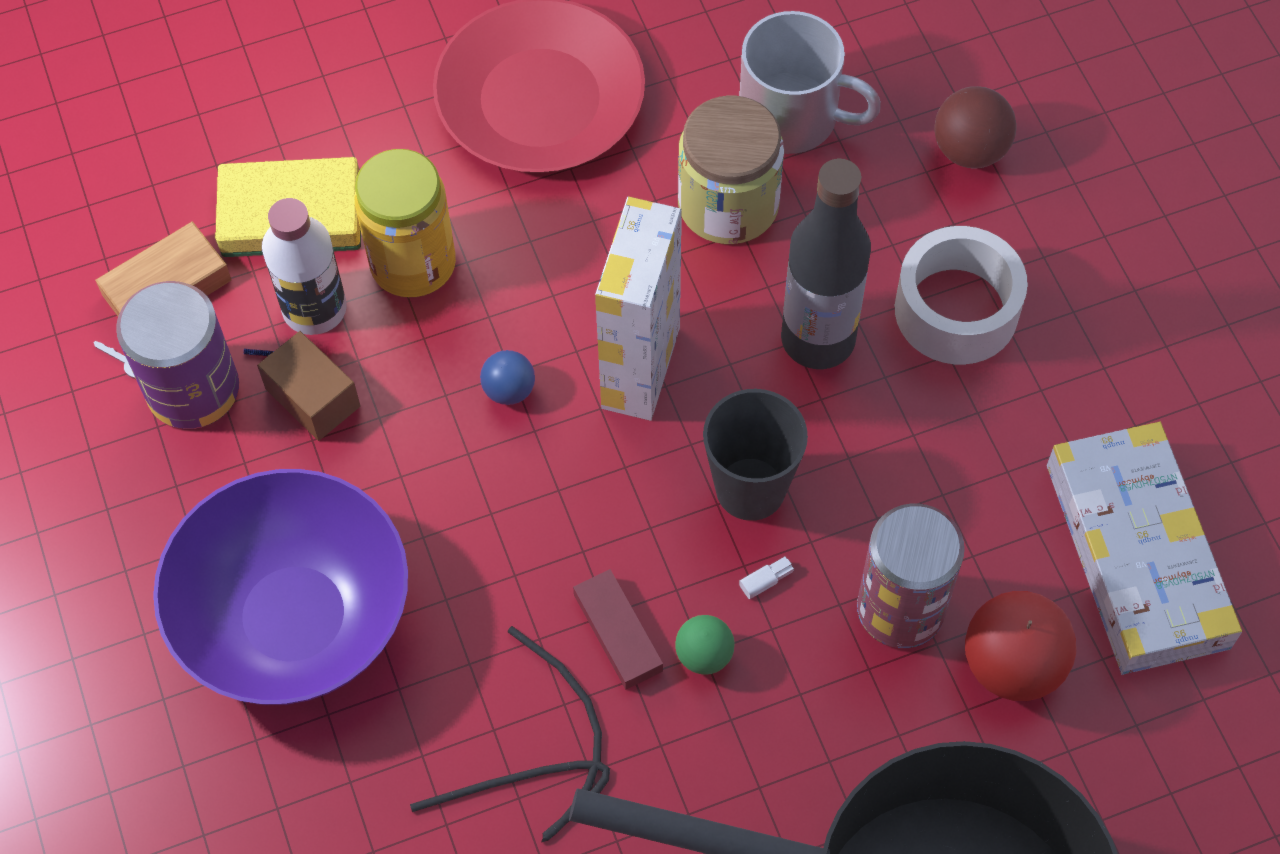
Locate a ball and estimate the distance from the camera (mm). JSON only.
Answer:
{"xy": [975, 127], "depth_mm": 1743}

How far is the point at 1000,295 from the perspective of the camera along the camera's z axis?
5.706 feet

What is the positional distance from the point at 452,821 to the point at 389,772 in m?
0.060

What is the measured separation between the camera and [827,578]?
1.633m

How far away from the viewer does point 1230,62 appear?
1.843 metres

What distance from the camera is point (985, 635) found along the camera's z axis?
1.544m

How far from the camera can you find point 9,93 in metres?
1.840

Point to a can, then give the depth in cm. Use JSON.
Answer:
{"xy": [178, 354], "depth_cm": 159.9}

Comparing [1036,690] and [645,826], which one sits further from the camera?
[1036,690]

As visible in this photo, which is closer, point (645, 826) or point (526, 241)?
point (645, 826)

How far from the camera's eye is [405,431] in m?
1.692

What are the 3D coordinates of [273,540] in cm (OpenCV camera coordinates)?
(-27.7, 8.6, 163.6)

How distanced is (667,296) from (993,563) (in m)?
0.320

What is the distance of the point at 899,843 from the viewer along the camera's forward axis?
5.040 ft

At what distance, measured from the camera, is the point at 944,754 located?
1466mm

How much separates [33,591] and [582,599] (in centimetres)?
41.6

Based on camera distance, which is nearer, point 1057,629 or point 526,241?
point 1057,629

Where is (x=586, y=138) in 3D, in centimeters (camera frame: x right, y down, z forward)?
(-4.5, -24.1, 180.4)

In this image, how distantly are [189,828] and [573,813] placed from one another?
31.7 centimetres
